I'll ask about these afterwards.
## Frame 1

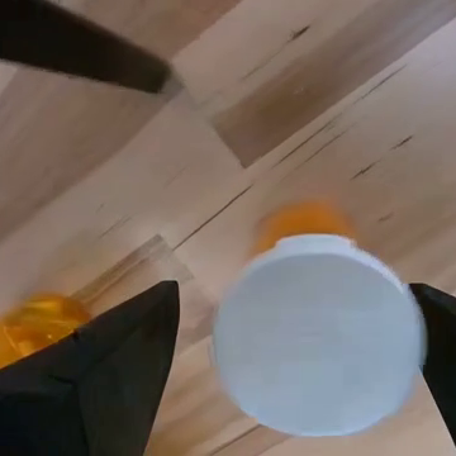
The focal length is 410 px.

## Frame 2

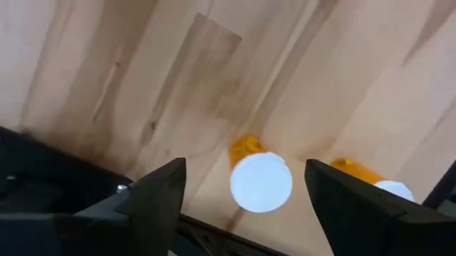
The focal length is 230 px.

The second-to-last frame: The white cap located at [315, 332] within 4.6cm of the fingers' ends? Yes
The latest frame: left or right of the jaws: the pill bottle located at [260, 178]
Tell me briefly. Right, as far as I can tell.
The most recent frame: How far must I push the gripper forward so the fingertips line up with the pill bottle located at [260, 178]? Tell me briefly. Approx. 6.1cm.
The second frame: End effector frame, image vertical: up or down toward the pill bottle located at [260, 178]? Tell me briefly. Shift down, then it points at the pill bottle located at [260, 178].
